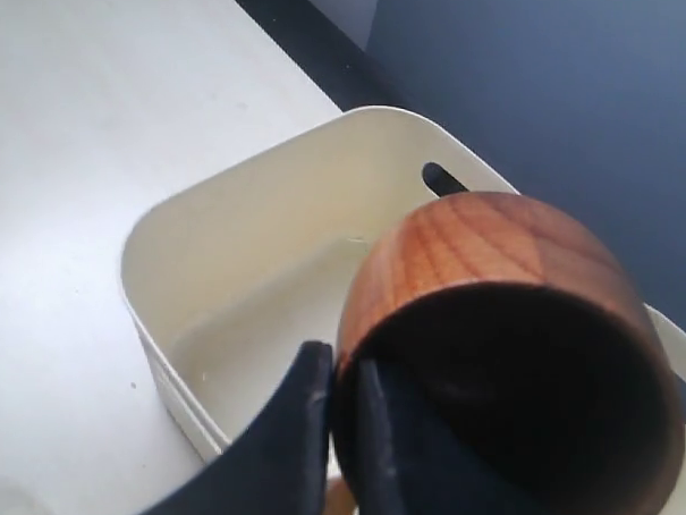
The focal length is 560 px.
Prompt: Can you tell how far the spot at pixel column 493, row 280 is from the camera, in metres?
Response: 0.095

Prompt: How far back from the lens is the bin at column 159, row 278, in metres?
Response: 0.347

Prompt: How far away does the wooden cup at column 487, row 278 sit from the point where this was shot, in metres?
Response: 0.095

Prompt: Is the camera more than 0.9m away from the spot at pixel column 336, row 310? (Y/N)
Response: N

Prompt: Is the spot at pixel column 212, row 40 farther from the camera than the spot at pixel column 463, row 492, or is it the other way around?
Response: spot at pixel column 212, row 40

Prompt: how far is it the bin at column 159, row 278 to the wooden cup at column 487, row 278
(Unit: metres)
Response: 0.286

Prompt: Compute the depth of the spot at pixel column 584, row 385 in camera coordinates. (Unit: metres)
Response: 0.130

